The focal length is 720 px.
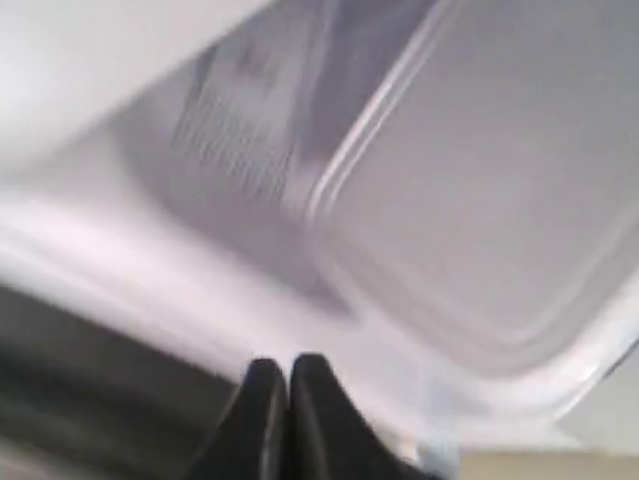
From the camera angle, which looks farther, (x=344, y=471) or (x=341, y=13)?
(x=341, y=13)

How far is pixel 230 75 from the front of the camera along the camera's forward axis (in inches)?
11.72

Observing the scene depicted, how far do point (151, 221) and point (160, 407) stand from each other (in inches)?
2.18

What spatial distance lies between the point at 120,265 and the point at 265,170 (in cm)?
10.5

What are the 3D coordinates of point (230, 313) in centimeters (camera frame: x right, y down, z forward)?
(-2.8, 2.3, 22.6)

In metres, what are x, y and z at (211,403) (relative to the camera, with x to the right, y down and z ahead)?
(-0.033, 0.050, 0.222)

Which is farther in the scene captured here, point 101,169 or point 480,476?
point 480,476

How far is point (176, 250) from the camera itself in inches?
8.66

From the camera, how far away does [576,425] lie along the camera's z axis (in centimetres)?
23.2

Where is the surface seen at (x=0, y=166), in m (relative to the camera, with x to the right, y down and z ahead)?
(-0.070, -0.016, 0.155)

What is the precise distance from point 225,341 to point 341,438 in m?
0.136

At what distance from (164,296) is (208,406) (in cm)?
3.8

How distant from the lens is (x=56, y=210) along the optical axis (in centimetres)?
18.9

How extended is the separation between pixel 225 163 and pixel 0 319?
119mm

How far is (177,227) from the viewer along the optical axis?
23.1cm

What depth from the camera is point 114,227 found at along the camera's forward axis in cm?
20.3

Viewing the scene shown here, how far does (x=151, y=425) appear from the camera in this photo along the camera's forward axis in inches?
8.19

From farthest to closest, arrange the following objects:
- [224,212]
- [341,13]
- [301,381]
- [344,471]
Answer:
[341,13], [224,212], [301,381], [344,471]

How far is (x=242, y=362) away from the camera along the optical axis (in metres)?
0.225

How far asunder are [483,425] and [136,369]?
11.8 cm

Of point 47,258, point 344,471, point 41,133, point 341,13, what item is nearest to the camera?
point 344,471

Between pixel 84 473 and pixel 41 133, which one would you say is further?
pixel 84 473

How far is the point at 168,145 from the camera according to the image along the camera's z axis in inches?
10.42
